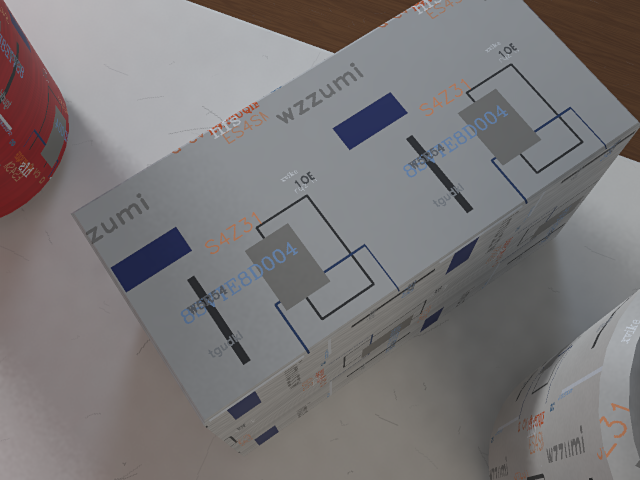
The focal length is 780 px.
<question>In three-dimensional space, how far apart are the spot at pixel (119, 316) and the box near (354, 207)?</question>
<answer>Close to 4.2 inches.</answer>
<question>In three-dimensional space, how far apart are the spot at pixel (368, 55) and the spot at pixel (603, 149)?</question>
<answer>Close to 2.4 inches.</answer>
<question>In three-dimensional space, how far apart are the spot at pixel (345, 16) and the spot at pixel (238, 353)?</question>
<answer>Close to 41.9 inches.</answer>
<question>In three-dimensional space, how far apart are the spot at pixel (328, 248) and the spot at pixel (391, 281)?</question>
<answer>Close to 0.6 inches.</answer>
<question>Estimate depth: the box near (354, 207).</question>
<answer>It's 7.0 inches away.</answer>
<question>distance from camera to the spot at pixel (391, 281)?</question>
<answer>Close to 6.7 inches.</answer>
